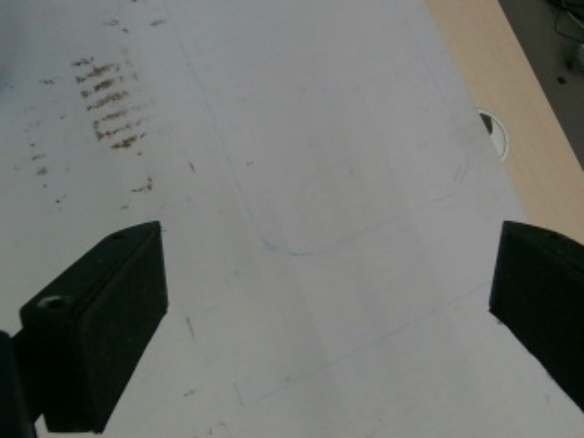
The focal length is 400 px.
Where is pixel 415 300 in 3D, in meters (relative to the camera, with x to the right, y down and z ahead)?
(0.088, 0.058, 0.284)

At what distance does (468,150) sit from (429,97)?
0.052 metres

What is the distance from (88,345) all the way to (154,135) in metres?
0.232

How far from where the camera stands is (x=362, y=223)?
28.7 centimetres

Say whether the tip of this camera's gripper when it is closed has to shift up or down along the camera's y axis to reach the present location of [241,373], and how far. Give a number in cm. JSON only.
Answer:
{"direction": "down", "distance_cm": 9.3}

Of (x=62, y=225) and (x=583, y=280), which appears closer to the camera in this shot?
(x=583, y=280)

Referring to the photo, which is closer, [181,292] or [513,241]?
[513,241]

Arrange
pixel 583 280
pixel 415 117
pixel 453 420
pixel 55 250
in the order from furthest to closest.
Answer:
pixel 415 117 > pixel 453 420 > pixel 55 250 > pixel 583 280

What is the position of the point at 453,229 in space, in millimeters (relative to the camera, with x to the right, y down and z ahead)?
(122, 7, 299)

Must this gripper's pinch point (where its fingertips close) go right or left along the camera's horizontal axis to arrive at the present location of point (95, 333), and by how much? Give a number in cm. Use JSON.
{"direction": "left", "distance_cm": 4.2}

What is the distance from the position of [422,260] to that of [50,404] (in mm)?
262

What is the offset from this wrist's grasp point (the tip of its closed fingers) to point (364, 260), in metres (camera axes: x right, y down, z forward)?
(0.043, 0.023, 0.170)

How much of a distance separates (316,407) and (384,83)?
243 millimetres

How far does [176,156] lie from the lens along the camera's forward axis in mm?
274

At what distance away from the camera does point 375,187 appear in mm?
294

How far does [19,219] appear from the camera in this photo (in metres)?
0.250

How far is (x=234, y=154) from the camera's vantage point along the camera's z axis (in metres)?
0.281

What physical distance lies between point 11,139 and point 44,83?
4.5 cm

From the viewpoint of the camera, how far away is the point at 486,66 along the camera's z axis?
1.142ft

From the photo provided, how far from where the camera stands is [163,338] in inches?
9.92

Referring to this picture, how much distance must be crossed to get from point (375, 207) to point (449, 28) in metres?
0.185

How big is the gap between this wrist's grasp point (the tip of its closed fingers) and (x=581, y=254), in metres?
0.060

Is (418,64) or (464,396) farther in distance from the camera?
(418,64)

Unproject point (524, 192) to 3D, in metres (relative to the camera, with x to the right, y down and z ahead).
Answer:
(0.196, -0.022, 0.332)

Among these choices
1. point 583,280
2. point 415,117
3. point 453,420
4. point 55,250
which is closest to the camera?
point 583,280

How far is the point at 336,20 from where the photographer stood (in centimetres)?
31.4

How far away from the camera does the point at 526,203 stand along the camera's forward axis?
1.086ft
